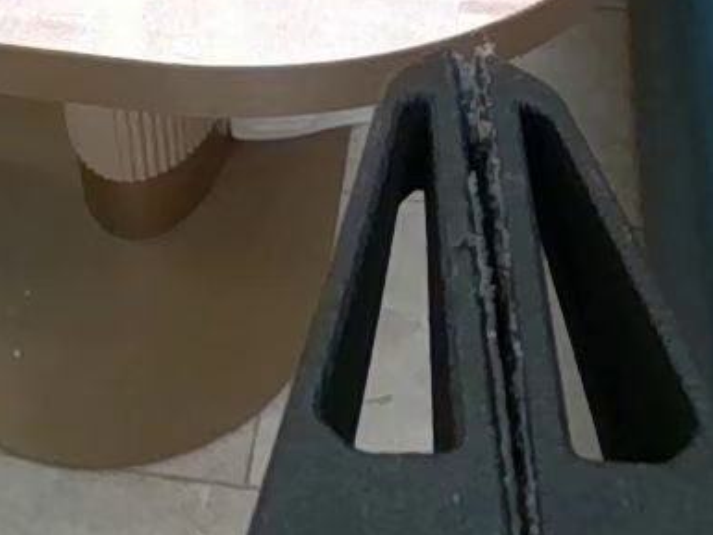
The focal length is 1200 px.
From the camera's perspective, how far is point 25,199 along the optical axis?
3.560 feet

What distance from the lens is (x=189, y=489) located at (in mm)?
937

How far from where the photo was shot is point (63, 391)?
979 mm

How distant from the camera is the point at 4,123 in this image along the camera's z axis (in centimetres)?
115.1

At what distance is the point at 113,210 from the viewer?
1.064 meters

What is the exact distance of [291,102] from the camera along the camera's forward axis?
0.312 meters

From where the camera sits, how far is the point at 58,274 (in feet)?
3.411

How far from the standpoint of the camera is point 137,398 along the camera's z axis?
0.979 metres

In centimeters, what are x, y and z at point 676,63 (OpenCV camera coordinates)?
(20.0, -12.8, 73.3)

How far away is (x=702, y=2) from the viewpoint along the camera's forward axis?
2.298 ft
